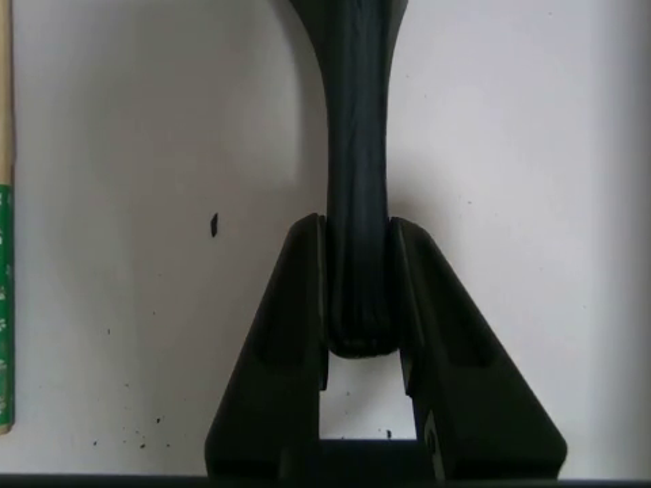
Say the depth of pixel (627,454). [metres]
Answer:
around 0.164 m
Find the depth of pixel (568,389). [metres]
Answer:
around 0.163 m
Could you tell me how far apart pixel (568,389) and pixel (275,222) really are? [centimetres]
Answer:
around 12.4 cm
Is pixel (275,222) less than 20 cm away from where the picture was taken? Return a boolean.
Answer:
true
